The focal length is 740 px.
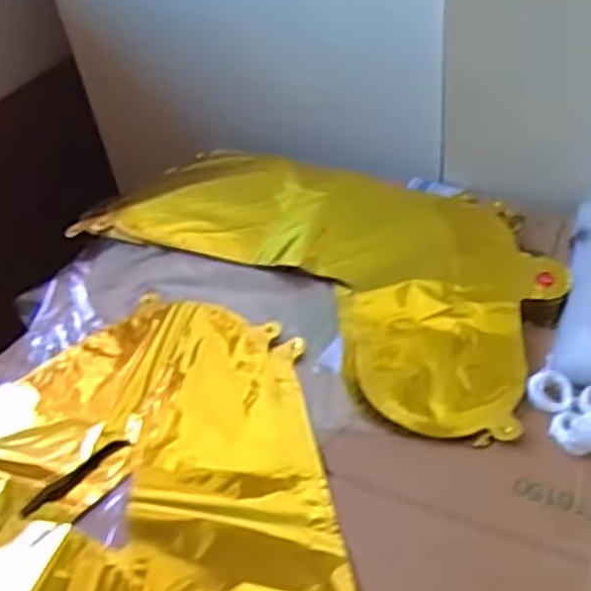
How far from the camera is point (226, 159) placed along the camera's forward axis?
73.1 centimetres

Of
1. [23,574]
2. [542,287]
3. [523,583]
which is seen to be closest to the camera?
[523,583]

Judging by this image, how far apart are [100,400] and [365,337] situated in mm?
191

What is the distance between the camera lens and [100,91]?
0.936 metres

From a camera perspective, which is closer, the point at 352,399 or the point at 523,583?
the point at 523,583

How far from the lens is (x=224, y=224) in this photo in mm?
665

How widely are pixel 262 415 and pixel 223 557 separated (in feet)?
0.327

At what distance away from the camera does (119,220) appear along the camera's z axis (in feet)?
2.229

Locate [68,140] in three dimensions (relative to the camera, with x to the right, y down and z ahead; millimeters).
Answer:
(-359, -248, 1197)

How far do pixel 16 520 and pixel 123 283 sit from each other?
0.222m

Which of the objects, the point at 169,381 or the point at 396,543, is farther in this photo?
the point at 169,381

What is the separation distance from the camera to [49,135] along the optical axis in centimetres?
115.8

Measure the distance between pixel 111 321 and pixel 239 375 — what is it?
0.430ft

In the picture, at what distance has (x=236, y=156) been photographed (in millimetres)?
732

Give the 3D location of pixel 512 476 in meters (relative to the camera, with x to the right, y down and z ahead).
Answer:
(0.133, 0.110, 0.444)

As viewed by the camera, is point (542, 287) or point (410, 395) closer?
point (410, 395)

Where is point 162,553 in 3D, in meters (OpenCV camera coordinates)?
(-0.076, 0.148, 0.436)

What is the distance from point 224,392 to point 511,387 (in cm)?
19.6

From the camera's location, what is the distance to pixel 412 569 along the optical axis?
406 mm

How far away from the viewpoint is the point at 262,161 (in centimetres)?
72.2

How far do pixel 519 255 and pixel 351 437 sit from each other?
0.212 metres

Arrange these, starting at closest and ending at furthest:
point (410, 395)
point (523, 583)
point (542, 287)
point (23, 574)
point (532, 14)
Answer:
point (523, 583) < point (23, 574) < point (410, 395) < point (542, 287) < point (532, 14)

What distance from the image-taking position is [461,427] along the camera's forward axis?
472 millimetres
